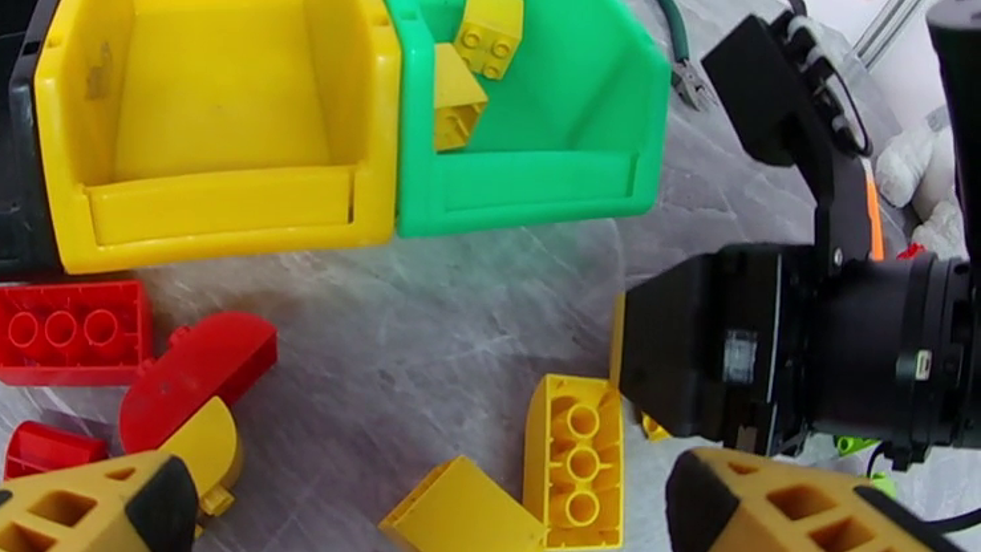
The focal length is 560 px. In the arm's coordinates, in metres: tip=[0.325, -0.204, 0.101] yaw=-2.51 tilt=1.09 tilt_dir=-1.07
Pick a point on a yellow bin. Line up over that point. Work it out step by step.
Yellow bin: at (225, 203)
Where the gripper would land: (368, 512)
Gap right in the picture ~ -0.058 m
Gap up in the picture ~ 0.090 m
Picture right, in the arm's axes = (cos(yaw), sin(yaw)) = (cos(-2.51), sin(-2.51)) = (-0.807, -0.590)
Picture up, in the arm's axes = (-sin(yaw), cos(yaw)) = (0.590, -0.807)
Move = gap right * picture right + gap up * picture up = -0.058 * (-0.807, -0.590) + 0.090 * (0.590, -0.807) = (0.100, -0.038) m
New position = tip + move = (0.325, -0.204) + (0.100, -0.038) = (0.425, -0.242) m
Length of the move = sqrt(0.100**2 + (-0.038)**2) = 0.107 m
Lined up before the move (within 0.02 m)? 0.107 >= 0.02, so no
